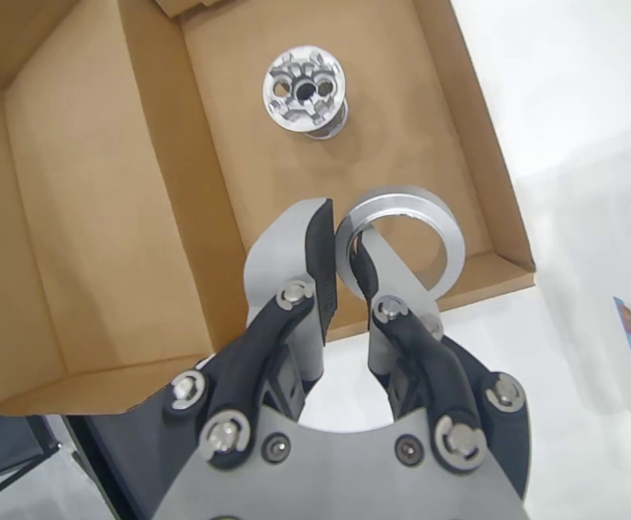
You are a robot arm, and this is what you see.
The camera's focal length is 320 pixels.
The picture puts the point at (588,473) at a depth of 0.252m.
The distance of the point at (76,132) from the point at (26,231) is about 0.134m.
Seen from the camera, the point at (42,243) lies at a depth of 0.311m.
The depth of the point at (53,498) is 1.297m.
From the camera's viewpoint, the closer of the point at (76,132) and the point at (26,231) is the point at (76,132).
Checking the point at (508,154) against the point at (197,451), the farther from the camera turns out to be the point at (508,154).
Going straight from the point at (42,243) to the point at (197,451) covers 0.353m.
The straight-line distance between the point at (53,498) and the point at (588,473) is 1.840m.
